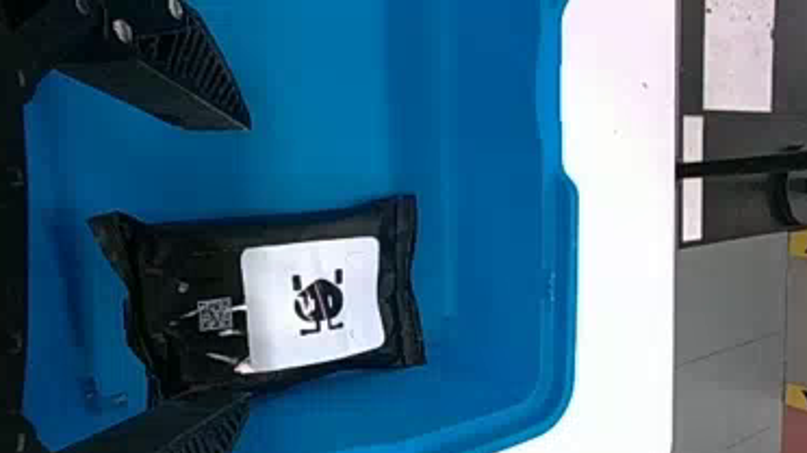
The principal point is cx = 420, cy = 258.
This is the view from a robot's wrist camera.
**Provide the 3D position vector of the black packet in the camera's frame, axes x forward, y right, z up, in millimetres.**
(194, -98, -3)

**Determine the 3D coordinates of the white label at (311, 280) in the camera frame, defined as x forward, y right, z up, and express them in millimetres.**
(221, -51, -11)

